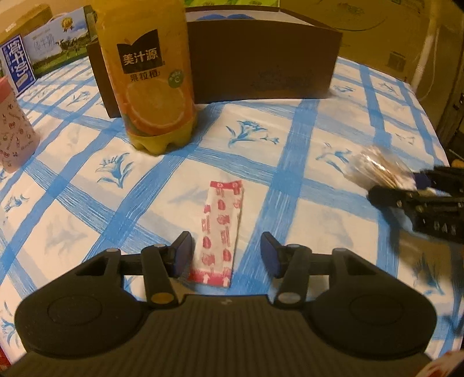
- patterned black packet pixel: Not found.
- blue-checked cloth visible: True.
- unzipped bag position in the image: No unzipped bag in view.
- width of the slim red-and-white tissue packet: 30 millimetres.
